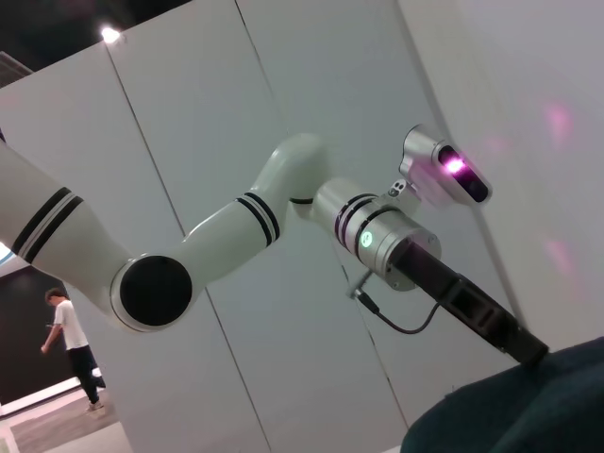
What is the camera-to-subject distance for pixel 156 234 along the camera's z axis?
1503 mm

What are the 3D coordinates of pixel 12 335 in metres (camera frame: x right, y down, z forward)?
(-2.498, 0.906, 4.880)

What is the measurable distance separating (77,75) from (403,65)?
2.727ft

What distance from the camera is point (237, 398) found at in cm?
158.0

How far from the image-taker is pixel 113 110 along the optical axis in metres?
1.485

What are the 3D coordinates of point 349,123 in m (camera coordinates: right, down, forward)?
(0.102, -0.259, 1.405)

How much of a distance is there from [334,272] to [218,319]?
349 mm

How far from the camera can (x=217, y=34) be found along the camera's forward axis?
142.4 centimetres

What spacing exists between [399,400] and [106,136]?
1038 mm

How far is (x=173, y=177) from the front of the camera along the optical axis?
1480 millimetres

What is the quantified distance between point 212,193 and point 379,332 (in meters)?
0.570

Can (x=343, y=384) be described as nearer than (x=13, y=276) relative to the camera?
Yes

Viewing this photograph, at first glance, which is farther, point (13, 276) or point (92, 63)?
point (13, 276)

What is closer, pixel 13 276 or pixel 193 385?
pixel 193 385

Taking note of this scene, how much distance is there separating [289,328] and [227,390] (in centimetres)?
24.6

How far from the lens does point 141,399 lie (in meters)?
1.615

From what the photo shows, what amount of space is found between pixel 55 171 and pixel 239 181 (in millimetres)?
495

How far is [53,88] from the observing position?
150.5 cm

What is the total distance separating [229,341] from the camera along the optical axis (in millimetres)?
1566

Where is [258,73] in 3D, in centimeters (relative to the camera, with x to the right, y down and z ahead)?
(-12.4, -38.6, 142.2)

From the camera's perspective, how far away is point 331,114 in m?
1.409
